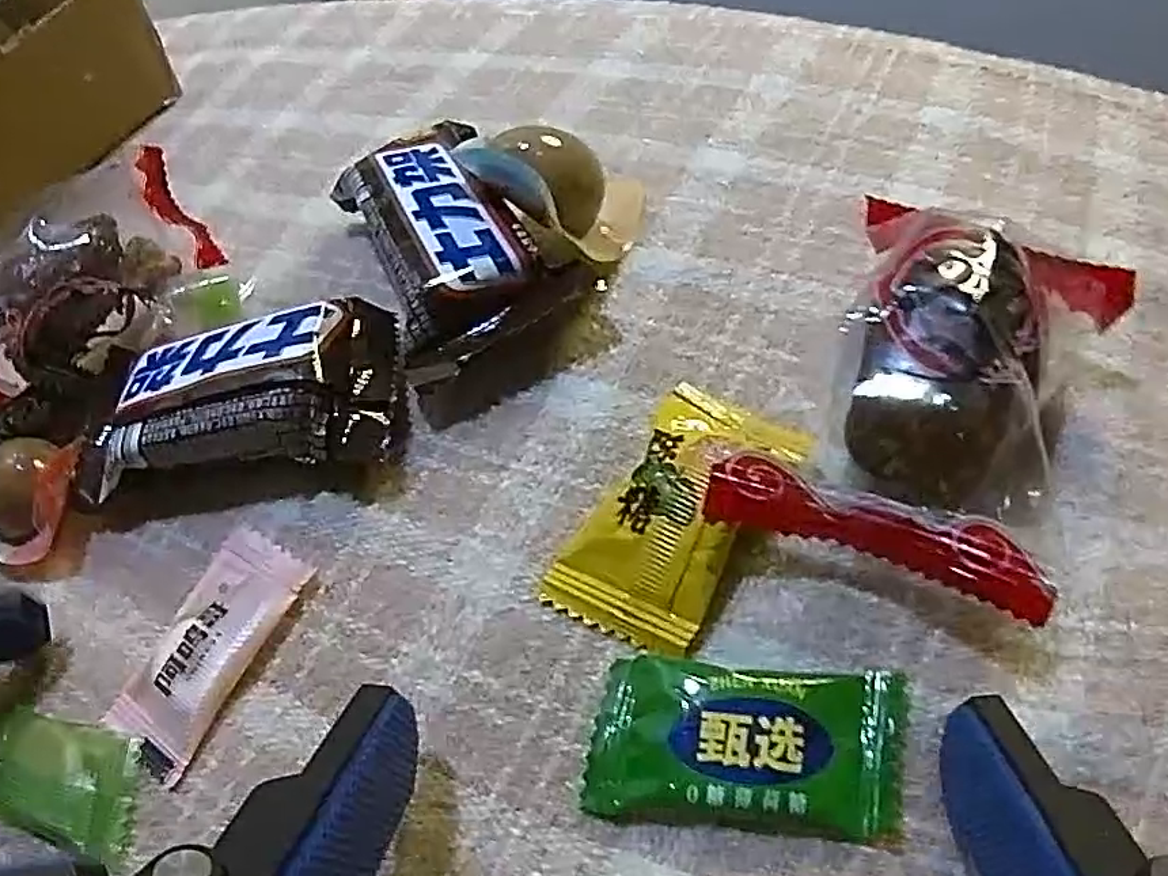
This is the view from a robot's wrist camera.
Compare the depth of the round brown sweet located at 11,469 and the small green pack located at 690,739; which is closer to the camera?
In this photo, of the round brown sweet located at 11,469 and the small green pack located at 690,739, the one closer to the camera is the small green pack.
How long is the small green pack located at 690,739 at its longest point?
At its longest, the small green pack located at 690,739 measures roughly 1.8 inches.
